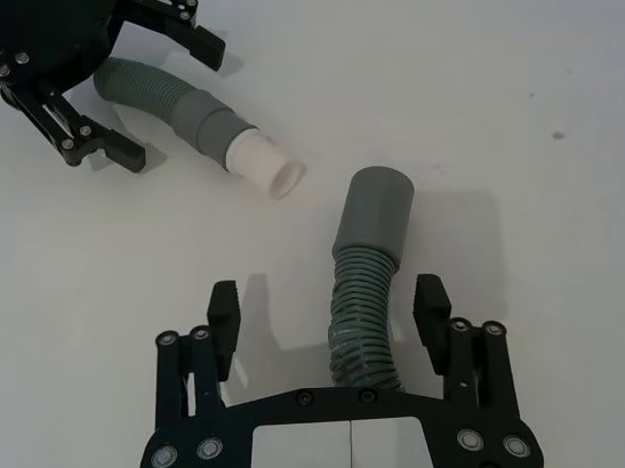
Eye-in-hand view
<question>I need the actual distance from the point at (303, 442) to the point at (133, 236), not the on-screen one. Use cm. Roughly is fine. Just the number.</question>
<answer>13</answer>
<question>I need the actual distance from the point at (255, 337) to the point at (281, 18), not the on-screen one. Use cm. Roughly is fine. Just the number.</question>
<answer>18</answer>
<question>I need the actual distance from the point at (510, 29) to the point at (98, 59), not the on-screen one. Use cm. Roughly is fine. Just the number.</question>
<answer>20</answer>
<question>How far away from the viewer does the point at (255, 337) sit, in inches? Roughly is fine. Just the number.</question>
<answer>7</answer>
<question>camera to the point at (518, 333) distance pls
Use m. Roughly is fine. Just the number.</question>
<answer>0.15</answer>
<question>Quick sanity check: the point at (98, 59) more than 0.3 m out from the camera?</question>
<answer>No</answer>
